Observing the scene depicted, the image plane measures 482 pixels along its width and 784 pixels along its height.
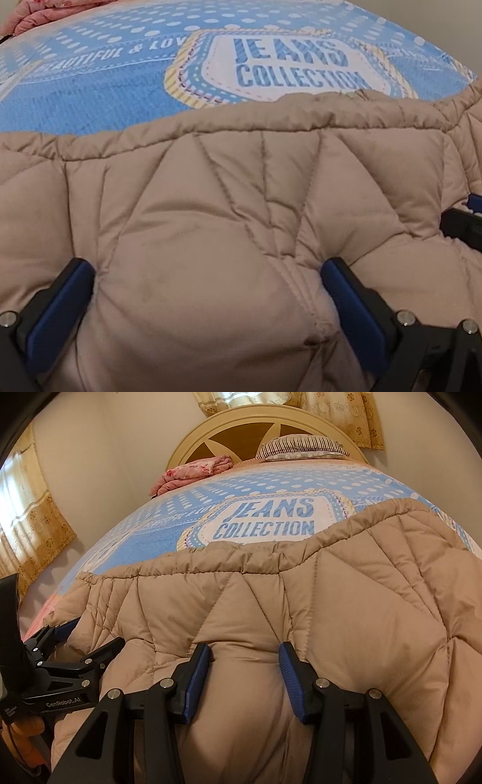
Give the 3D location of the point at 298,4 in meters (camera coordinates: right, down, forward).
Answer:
(0.185, -0.536, 0.624)

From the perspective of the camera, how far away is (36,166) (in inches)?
4.27

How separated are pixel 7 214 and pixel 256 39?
0.409 meters

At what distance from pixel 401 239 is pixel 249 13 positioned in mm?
586

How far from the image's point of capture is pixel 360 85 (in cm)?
29.7

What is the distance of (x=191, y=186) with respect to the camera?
102 millimetres

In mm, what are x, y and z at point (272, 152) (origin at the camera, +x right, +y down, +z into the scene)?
(14, -19, 116)

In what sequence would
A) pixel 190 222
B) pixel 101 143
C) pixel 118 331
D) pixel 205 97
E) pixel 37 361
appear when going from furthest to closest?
pixel 205 97 > pixel 101 143 > pixel 190 222 > pixel 118 331 > pixel 37 361

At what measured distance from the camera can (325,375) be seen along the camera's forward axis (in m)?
0.081

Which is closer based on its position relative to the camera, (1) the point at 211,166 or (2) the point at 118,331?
(2) the point at 118,331

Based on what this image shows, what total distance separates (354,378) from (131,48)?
0.473 meters

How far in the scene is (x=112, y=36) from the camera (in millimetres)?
428

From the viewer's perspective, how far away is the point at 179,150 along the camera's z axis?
112mm

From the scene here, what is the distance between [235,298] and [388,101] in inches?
5.13

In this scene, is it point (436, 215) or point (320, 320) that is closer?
point (320, 320)

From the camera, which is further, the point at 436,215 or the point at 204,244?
the point at 436,215

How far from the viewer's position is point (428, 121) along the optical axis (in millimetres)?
125

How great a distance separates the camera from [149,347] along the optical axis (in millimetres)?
72

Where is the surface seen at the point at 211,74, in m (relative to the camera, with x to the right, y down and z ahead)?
(-0.031, -0.140, 0.290)

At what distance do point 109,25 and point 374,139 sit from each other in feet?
2.130

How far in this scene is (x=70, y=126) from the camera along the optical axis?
22.3cm

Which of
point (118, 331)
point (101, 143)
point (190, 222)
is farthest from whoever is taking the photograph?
point (101, 143)

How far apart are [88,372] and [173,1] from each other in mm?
886
